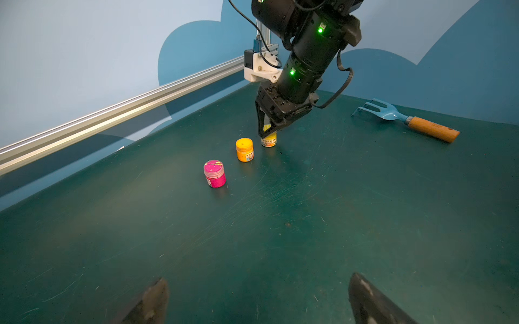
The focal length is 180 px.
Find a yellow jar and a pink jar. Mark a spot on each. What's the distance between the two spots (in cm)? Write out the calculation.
Yellow jar: pixel (244, 143), depth ≈ 34.3 cm
Pink jar: pixel (213, 168), depth ≈ 29.4 cm
Offset in the image plane ≈ 6.5 cm
Depth offset = 34.3 − 29.4 = 4.9 cm
Distance = √(offset in the image plane² + depth offset²) = √(6.5² + 4.9²) = 8.1 cm
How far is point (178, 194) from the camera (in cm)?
30.9
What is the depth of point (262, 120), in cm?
34.0
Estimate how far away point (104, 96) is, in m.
0.391
